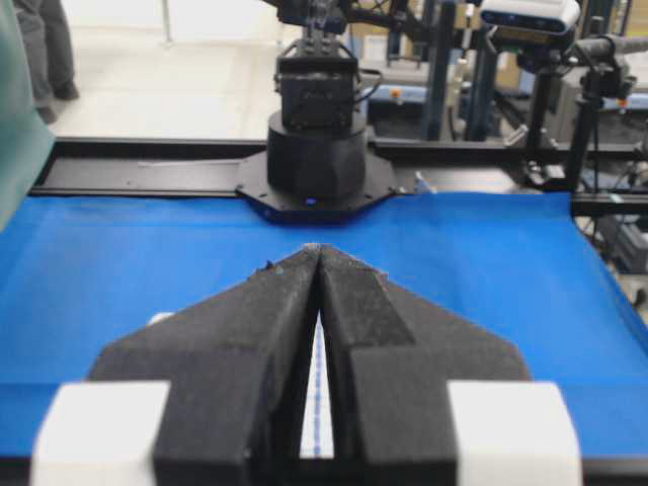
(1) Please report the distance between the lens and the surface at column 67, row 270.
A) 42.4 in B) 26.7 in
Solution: B
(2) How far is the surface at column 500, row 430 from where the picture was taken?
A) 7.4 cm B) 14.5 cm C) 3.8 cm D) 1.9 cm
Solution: A
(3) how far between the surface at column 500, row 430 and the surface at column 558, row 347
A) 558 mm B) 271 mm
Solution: A
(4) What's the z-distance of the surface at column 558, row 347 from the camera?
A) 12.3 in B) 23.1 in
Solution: B
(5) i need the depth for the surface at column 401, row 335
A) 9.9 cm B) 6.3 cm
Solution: A
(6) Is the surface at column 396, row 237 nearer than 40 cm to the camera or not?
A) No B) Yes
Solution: A
